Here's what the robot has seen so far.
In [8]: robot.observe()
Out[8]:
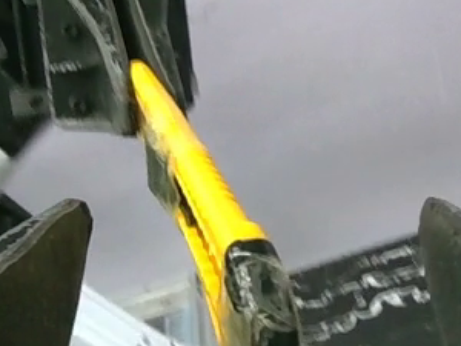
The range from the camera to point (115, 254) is 89.5 cm.
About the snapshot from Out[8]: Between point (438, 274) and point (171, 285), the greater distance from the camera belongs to point (171, 285).
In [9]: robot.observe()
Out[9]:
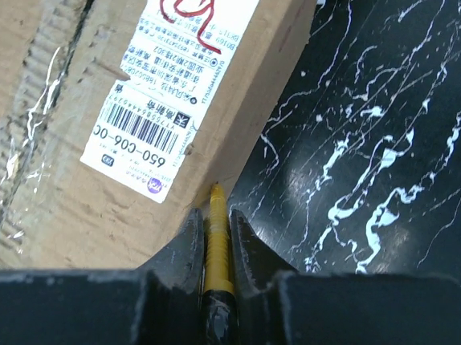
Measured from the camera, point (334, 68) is 32.3 cm away.
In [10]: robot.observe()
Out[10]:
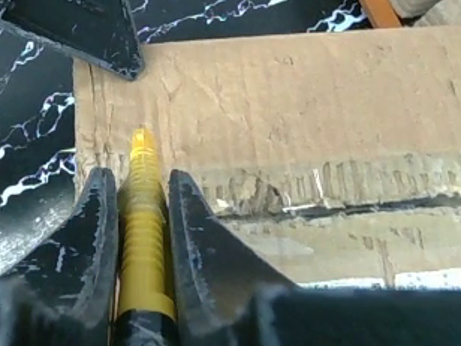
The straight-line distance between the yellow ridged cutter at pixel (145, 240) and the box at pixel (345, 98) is 19.9 cm.
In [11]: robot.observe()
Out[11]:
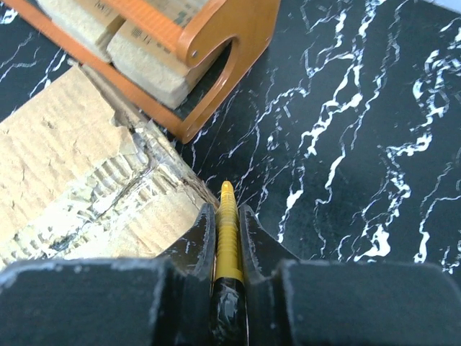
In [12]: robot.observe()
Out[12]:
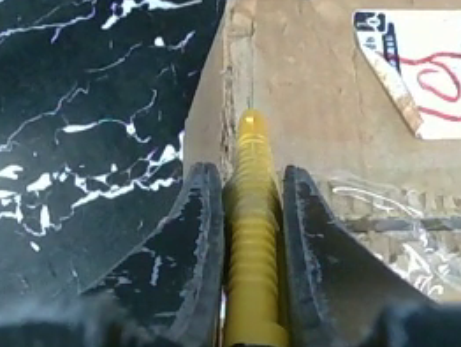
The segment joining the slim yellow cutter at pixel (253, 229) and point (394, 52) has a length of 14.7 cm.
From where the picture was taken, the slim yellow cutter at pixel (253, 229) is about 12.1 cm away.
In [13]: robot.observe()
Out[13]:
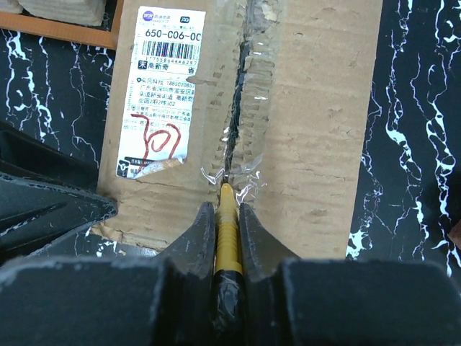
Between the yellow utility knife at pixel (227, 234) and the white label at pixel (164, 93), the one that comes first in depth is the yellow utility knife.
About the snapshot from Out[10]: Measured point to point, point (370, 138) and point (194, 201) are 18.7 cm apart.
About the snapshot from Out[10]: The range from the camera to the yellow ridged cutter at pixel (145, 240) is 11.6 cm.
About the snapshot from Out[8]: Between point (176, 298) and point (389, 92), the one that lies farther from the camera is point (176, 298).
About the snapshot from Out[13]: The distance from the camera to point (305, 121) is 19.6 cm.
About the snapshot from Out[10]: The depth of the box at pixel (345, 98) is 29.5 cm.
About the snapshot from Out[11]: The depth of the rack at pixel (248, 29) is 29.0 cm.
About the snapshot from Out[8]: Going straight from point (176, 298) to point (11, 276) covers 81.6 cm.
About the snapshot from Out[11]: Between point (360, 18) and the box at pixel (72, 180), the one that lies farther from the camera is point (360, 18).
